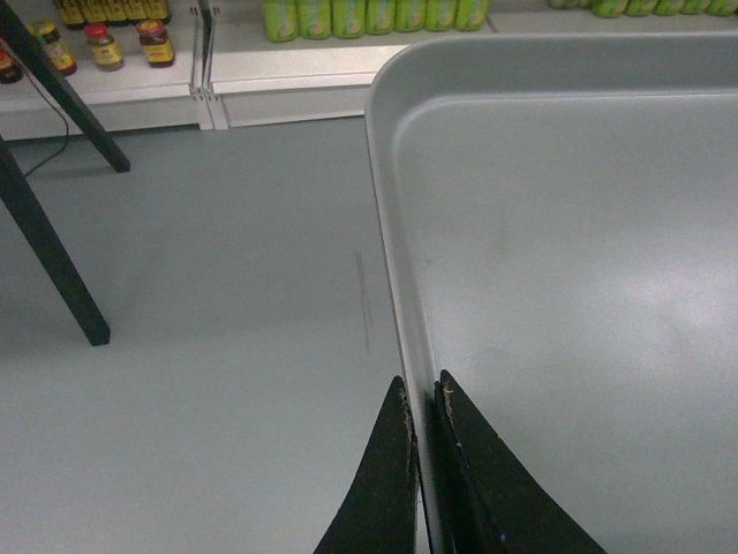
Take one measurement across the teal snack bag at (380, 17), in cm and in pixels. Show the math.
True span ≈ 9.0 cm
Edges: (366, 17), (394, 17)
Span in pixels = 394 - 366 = 28 px
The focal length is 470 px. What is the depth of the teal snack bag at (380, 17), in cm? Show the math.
Depth = focal length × true span / span in pixels = 470 × 9.0 / 28 = 151.1 cm
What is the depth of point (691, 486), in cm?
9.7
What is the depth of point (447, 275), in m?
0.12
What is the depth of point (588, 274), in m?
0.12
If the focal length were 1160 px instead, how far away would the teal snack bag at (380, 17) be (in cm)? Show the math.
Depth = focal length × true span / span in pixels = 1160 × 9.0 / 28 = 372.9 cm
